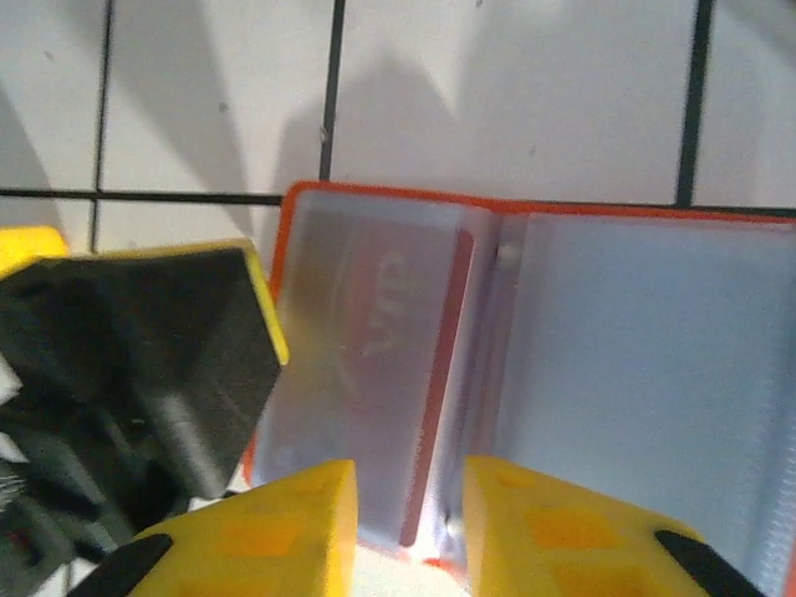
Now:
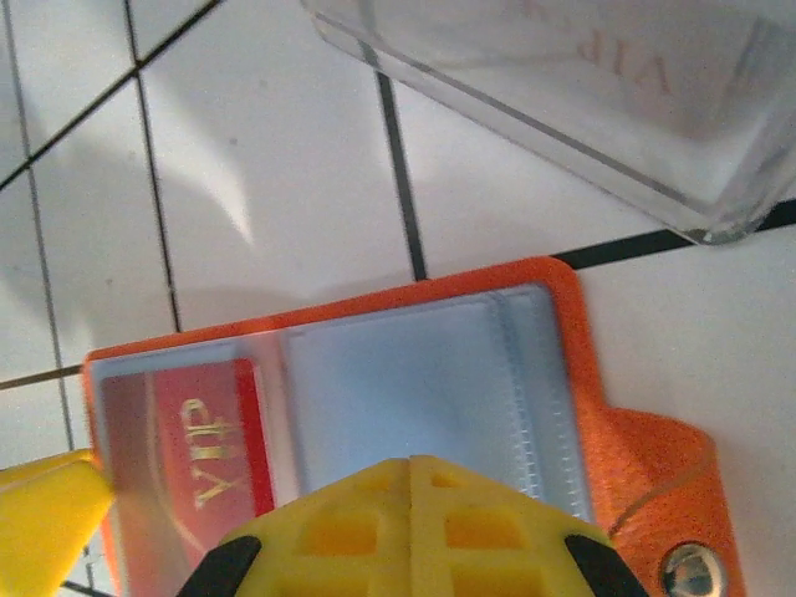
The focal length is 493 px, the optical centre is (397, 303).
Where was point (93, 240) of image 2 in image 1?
[209, 54]
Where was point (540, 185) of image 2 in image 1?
out of view
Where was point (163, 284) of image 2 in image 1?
[319, 129]
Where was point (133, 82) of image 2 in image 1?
out of view
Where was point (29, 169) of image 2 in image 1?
out of view
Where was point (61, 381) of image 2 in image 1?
[93, 204]
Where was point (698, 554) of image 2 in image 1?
out of view
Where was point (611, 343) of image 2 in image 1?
out of view
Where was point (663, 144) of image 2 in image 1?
out of view
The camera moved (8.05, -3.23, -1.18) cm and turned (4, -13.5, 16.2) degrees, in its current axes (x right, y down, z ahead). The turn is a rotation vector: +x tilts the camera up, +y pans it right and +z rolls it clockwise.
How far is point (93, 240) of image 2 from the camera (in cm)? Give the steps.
In image 1: (209, 54)
Lens distortion: small
With the camera's turn undone = (209, 54) rotated by (-4, 13.5, -16.2) degrees = (285, 151)
Parallax in x = 285 - 93 = 192 px
Pixels from centre = 285 - 397 = -112 px
Depth = (focal length * move right - pixels from centre * move ahead) / parallax = (493 * 8.05 - (-112) * (-1.18)) / 192 = (3968.65 - 132.16) / 192 = 3836.49 / 192 = 20.0 cm
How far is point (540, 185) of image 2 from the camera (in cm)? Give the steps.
In image 1: out of view, so can't triangulate
Estimated depth: about 9.7 cm
